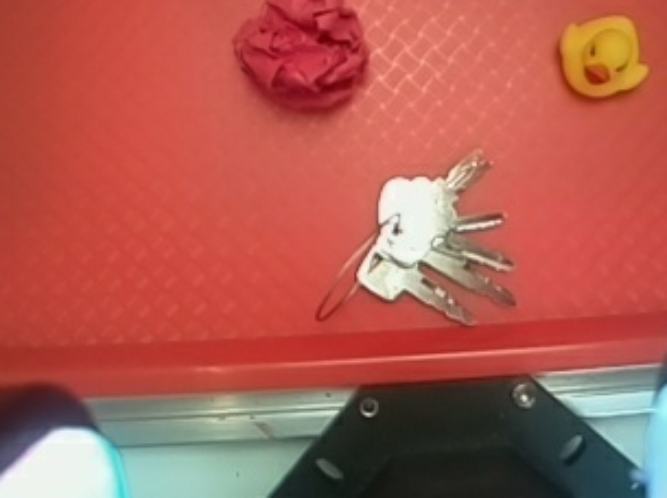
(1) Is the gap between the camera and point [90, 136] smaller than 600 mm? (yes/no)
Solution: Yes
(2) Range to point [53, 354], in millimeters?
Solution: Approx. 302 mm
(3) How far is point [246, 304] from where the picture was taken, in millimeters?
Solution: Approx. 300 mm
(4) what depth is point [528, 151] at
Give it in millimeters.
Solution: Approx. 291 mm
(5) Can you tell how far point [598, 193] is from the camera, in millimeters?
Solution: Approx. 289 mm
(6) From this vantage point, how far off is point [353, 46], in millimeters?
Solution: Approx. 272 mm
(7) Range to point [254, 147], in millimeters?
Solution: Approx. 299 mm
